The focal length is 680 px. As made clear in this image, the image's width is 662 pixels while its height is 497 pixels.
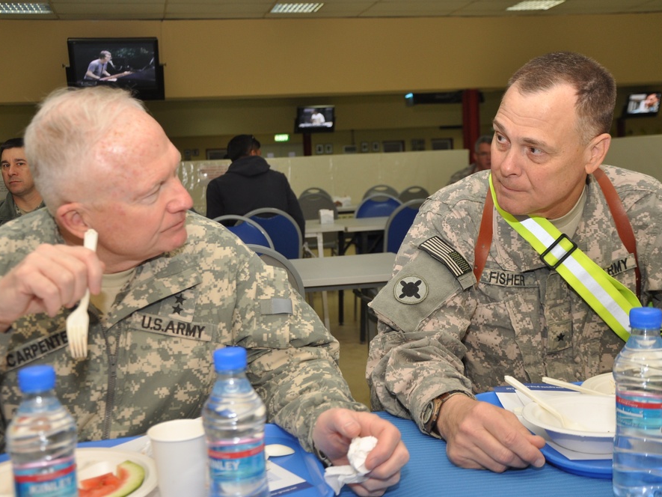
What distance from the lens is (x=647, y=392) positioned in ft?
3.01

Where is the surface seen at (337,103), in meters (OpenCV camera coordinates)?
(0.13, -2.74, 12.87)

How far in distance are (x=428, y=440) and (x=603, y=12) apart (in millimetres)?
9565

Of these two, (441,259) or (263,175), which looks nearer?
(441,259)

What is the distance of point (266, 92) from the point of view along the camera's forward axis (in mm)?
8835

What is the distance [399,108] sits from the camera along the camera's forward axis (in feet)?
43.3

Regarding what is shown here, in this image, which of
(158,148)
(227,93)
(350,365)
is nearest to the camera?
(158,148)

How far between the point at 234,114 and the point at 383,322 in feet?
37.8

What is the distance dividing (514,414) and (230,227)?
2906 mm

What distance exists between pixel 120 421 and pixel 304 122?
10.9 meters

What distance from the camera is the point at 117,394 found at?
1.30m

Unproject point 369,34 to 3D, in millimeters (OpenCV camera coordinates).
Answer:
(505, -2834, 8977)

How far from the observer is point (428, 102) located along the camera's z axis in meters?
13.2

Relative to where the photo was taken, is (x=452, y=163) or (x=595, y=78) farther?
(x=452, y=163)

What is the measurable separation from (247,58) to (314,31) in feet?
3.08

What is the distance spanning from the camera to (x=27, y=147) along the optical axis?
122cm

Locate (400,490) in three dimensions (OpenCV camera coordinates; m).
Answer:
(0.10, 0.36, 1.01)

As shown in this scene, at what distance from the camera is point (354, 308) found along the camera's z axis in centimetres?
584

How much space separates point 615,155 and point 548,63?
303 inches

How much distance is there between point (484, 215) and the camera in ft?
5.44

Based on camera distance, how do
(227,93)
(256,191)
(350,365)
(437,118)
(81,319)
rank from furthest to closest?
1. (437,118)
2. (227,93)
3. (256,191)
4. (350,365)
5. (81,319)

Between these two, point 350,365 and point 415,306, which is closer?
point 415,306

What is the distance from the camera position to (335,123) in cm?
1263
